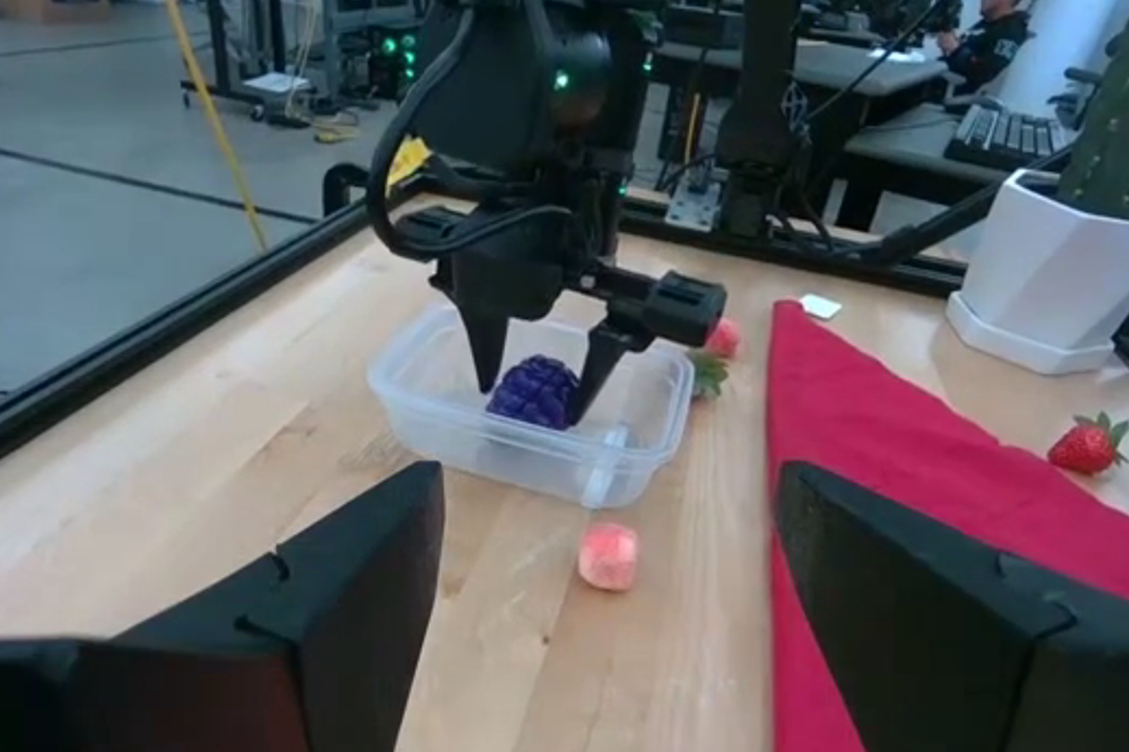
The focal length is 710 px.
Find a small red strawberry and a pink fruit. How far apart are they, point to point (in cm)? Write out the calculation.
Small red strawberry: pixel (1084, 453), depth ≈ 46.5 cm
Pink fruit: pixel (612, 542), depth ≈ 32.7 cm
Difference in the image plane ≈ 32.9 cm
Depth difference = 46.5 - 32.7 = 13.8 cm
Straight-line distance = √(difference in the image plane² + depth difference²) = √(32.9² + 13.8²) = 35.7 cm
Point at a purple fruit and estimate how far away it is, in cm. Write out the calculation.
Position in the image: (538, 383)
Opposite edges: (501, 380), (568, 398)
Apparent span = √((568 - 501)² + (398 - 380)²) = 69 px
Real span ≈ 4.0 cm
Distance from the camera = focal length · real span / apparent span = 710 · 4.0 / 69 = 41.2 cm
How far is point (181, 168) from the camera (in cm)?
333.1
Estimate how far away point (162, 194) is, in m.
3.057
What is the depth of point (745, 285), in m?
0.677
